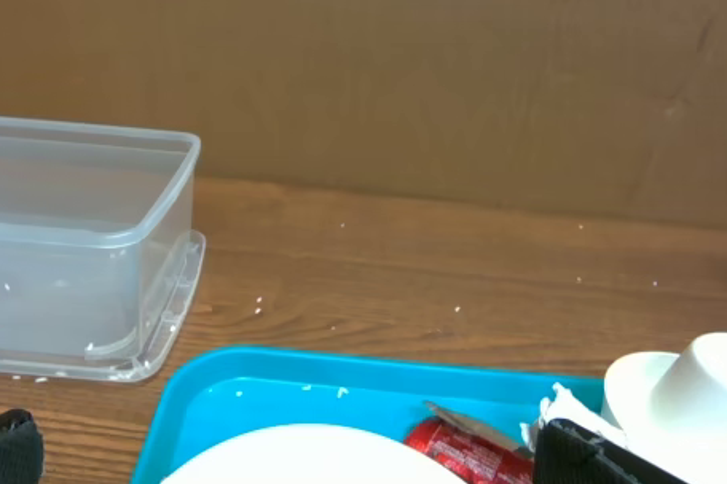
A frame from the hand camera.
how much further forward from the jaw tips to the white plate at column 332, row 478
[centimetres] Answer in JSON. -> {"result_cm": 11.4}
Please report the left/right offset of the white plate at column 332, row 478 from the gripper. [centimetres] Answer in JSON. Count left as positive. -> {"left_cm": -2.2}
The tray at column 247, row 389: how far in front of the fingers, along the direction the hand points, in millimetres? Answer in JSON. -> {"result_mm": 188}
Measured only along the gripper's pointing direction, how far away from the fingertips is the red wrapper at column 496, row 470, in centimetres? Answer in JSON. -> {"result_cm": 12.3}
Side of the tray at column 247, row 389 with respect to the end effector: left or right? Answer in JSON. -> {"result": "left"}
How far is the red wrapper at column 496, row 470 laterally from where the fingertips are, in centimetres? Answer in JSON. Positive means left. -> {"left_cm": -10.9}
